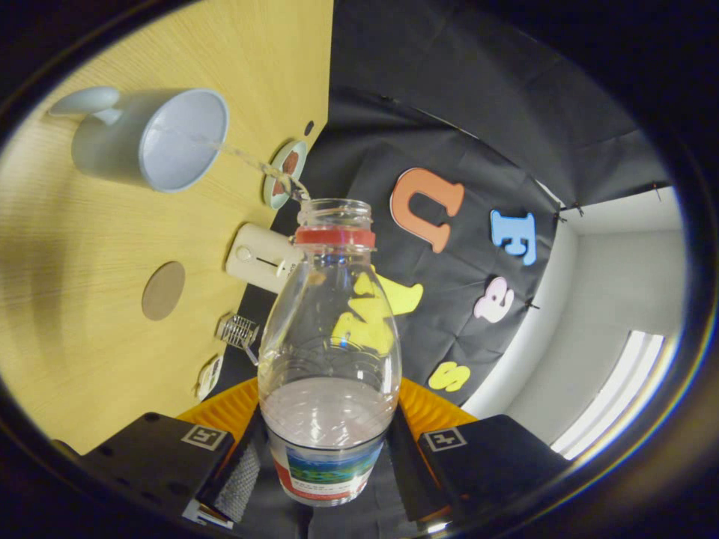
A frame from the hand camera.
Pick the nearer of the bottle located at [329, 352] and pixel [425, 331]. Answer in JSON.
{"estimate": "bottle located at [329, 352]"}

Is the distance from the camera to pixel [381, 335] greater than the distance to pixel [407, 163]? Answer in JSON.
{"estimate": false}

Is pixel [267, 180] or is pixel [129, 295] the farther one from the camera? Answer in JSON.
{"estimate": "pixel [267, 180]"}

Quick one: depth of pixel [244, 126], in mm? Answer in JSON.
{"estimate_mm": 278}

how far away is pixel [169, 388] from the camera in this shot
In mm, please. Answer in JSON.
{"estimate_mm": 345}

